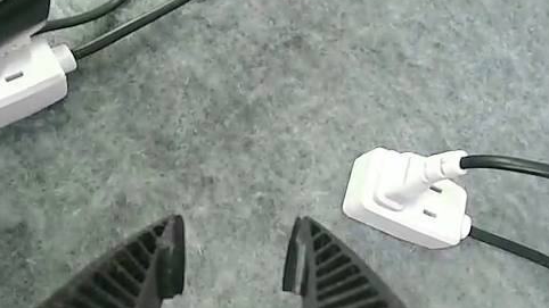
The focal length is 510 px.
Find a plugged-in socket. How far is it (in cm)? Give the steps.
Position in the image: (432, 221)
Opposite edges: (350, 179), (465, 214)
Span in pixels = sqrt((465 - 350)^2 + (214 - 179)^2) = 120 px
Physical span: about 5.0 cm
Distance = focal length * physical span / span in pixels = 510 * 5.0 / 120 = 21.2 cm
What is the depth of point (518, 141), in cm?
26.9
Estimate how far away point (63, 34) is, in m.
0.23
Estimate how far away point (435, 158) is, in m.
0.19
